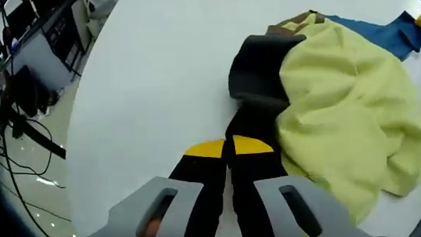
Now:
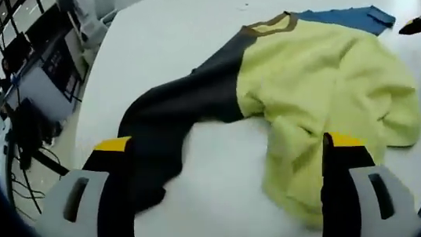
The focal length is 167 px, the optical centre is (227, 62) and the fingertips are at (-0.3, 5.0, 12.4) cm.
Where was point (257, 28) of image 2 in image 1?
[287, 26]
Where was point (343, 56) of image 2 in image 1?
[367, 76]
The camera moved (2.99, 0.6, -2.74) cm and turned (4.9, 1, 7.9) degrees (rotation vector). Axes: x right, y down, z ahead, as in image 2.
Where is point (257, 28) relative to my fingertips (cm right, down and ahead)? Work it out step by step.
Same point in image 1: (287, 26)
Lens distortion: too large to triangulate
Depth ≈ 32.6 cm
Right of the camera ≈ 6.1 cm
Down from the camera ≈ -6.9 cm
From the fingertips = (right, down, depth) - fingertips = (6.1, -6.9, 32.6) - (-0.3, 5.0, 12.4) = (6.4, -11.9, 20.2) cm
Between the fingers? no
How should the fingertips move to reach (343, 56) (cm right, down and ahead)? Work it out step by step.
Same point in image 1: (367, 76)
Lens distortion: too large to triangulate
Depth ≈ 23.5 cm
Right of the camera ≈ 20.0 cm
Down from the camera ≈ -1.2 cm
From the fingertips = (right, down, depth) - fingertips = (20.0, -1.2, 23.5) - (-0.3, 5.0, 12.4) = (20.3, -6.2, 11.1) cm
Between the fingers? no
